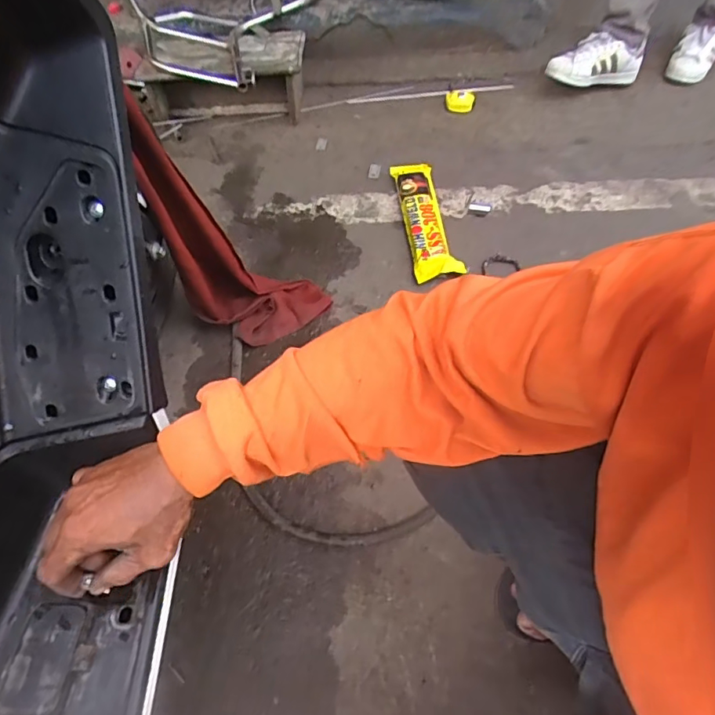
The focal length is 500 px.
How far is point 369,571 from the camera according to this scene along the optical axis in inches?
26.89

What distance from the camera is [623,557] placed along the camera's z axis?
297 millimetres

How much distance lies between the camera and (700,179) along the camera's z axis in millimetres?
1094

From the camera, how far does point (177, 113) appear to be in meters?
1.399

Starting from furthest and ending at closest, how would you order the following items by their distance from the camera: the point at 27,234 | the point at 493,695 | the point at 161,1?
the point at 161,1 → the point at 493,695 → the point at 27,234

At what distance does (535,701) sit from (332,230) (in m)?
0.851

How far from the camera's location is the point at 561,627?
35.8cm

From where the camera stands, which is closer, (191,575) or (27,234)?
(27,234)

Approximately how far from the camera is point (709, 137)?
3.874ft

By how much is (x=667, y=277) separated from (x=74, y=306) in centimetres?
38.1

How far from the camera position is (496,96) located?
54.55 inches

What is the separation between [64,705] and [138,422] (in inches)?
7.90

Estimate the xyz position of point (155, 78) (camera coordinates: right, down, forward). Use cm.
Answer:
(-48.4, -66.9, 120.9)

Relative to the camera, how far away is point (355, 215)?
1.075m

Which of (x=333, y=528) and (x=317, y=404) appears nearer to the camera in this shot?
(x=317, y=404)

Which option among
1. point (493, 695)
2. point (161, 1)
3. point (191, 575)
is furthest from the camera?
point (161, 1)

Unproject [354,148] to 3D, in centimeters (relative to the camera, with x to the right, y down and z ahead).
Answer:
(-0.7, -52.9, 127.4)

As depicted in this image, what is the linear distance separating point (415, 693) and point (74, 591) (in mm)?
427

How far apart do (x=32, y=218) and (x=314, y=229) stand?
2.412 ft

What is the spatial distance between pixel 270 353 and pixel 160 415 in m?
0.477

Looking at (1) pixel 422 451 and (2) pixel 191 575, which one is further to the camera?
(2) pixel 191 575

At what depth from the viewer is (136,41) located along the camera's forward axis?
1381mm

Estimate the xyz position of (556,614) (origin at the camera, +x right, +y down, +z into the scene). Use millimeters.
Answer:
(142, 183, 359)
